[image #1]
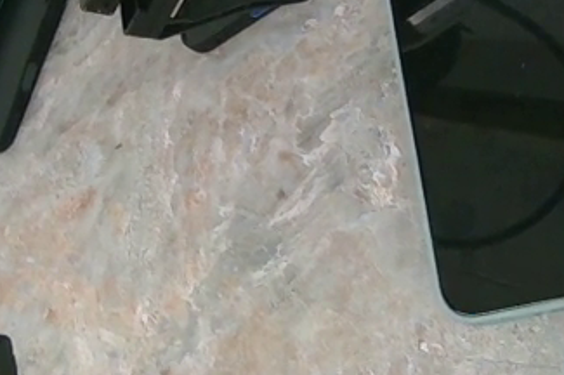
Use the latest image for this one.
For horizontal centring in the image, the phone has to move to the left.
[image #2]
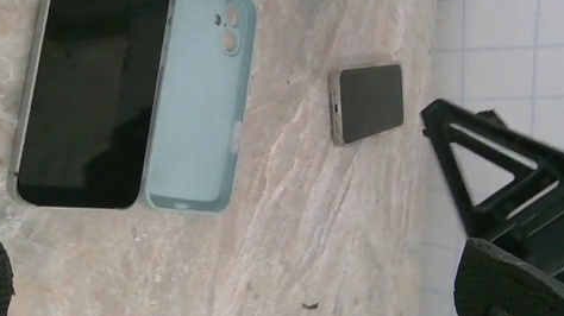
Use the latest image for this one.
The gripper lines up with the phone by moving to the left.
